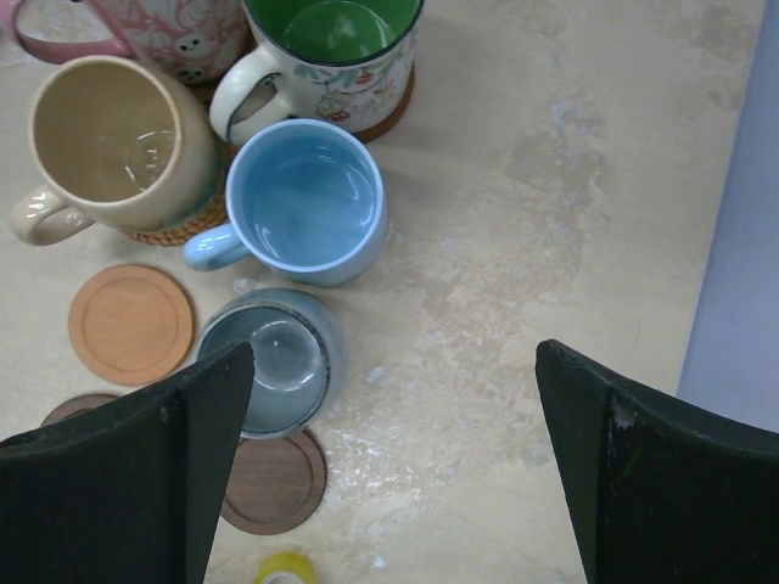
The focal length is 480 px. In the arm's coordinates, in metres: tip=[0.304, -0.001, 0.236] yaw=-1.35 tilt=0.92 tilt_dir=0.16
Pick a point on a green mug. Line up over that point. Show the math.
Green mug: at (309, 43)
Spot straight below the gripper: (373, 326)
Offset right in the image: about -0.048 m
Offset up in the image: about 0.207 m
Image right, in the arm's axes = (cos(yaw), sin(yaw)) = (cos(-1.35), sin(-1.35)) = (0.219, -0.976)
Image up, in the arm's axes = (-sin(yaw), cos(yaw)) = (0.976, 0.219)
Move = offset right * image right + offset up * image up = -0.048 * (0.219, -0.976) + 0.207 * (0.976, 0.219) = (0.192, 0.092) m
Goal = tip + move = (0.304, -0.001) + (0.192, 0.092) = (0.496, 0.091) m
Length of the move = sqrt(0.192^2 + 0.092^2) = 0.213 m
Already lined up (within 0.02 m)? 0.213 >= 0.02, so no
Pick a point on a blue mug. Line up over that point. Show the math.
Blue mug: at (304, 191)
Spot straight below the gripper: (373, 326)
Offset right in the image: about -0.051 m
Offset up in the image: about 0.101 m
Image right, in the arm's axes = (cos(yaw), sin(yaw)) = (cos(-1.35), sin(-1.35)) = (0.219, -0.976)
Image up, in the arm's axes = (-sin(yaw), cos(yaw)) = (0.976, 0.219)
Move = offset right * image right + offset up * image up = -0.051 * (0.219, -0.976) + 0.101 * (0.976, 0.219) = (0.087, 0.072) m
Goal = tip + move = (0.304, -0.001) + (0.087, 0.072) = (0.391, 0.071) m
Length of the move = sqrt(0.087^2 + 0.072^2) = 0.113 m
Already lined up (within 0.02 m)? 0.113 >= 0.02, so no
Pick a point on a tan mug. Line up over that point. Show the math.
Tan mug: at (128, 152)
Spot straight below the gripper: (373, 326)
Offset right in the image: about -0.172 m
Offset up in the image: about 0.123 m
Image right, in the arm's axes = (cos(yaw), sin(yaw)) = (cos(-1.35), sin(-1.35)) = (0.219, -0.976)
Image up, in the arm's axes = (-sin(yaw), cos(yaw)) = (0.976, 0.219)
Move = offset right * image right + offset up * image up = -0.172 * (0.219, -0.976) + 0.123 * (0.976, 0.219) = (0.082, 0.195) m
Goal = tip + move = (0.304, -0.001) + (0.082, 0.195) = (0.386, 0.194) m
Length of the move = sqrt(0.082^2 + 0.195^2) = 0.212 m
Already lined up (within 0.02 m)? 0.212 >= 0.02, so no
